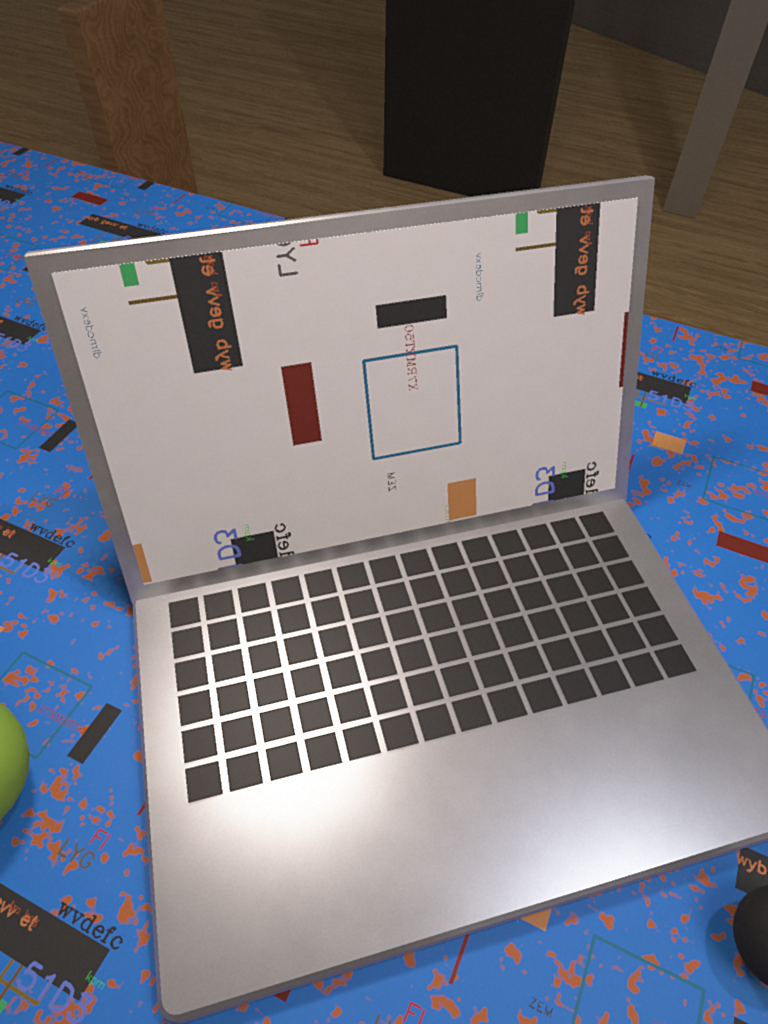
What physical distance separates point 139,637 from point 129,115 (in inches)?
56.11

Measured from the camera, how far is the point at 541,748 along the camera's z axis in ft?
1.167

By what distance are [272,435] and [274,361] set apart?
0.039m

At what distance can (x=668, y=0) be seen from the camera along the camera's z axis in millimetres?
2565

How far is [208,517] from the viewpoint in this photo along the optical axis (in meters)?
0.392

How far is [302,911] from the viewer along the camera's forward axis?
1.015 feet

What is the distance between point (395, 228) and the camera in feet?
1.142

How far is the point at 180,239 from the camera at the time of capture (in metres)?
0.327

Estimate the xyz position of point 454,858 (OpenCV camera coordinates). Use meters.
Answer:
(0.031, 0.153, 0.323)

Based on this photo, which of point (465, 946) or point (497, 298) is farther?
point (497, 298)

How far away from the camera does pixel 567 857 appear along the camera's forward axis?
32.4 centimetres

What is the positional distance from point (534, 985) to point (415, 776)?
3.77 inches

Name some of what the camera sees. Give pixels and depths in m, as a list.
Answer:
- laptop [392,579]: 0.416 m

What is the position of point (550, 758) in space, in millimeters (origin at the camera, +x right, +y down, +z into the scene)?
(80, 119, 353)

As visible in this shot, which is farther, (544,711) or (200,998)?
(544,711)

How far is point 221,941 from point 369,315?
288 millimetres

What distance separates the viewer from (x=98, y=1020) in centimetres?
29.4

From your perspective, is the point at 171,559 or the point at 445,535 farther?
the point at 445,535
